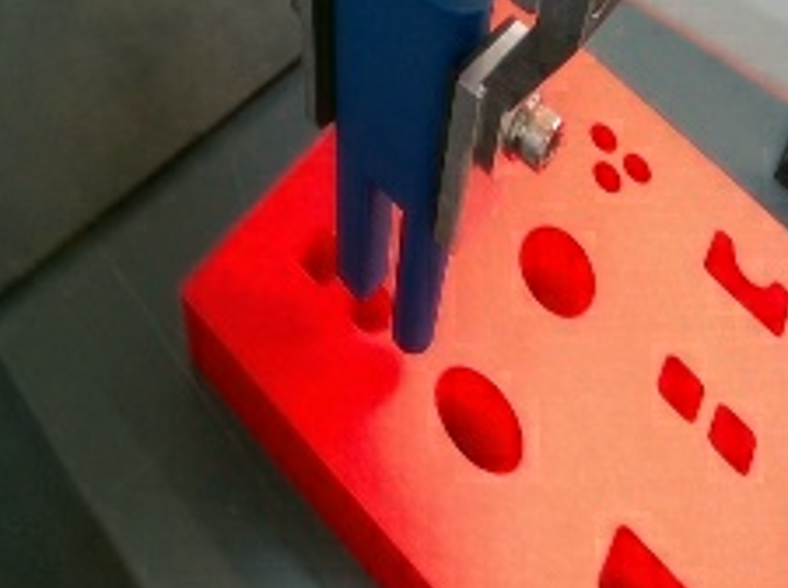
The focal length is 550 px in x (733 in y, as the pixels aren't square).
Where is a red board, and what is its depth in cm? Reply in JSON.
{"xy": [597, 474], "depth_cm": 20.8}
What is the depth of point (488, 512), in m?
0.19
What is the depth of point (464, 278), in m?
0.23
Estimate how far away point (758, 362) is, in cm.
24.3
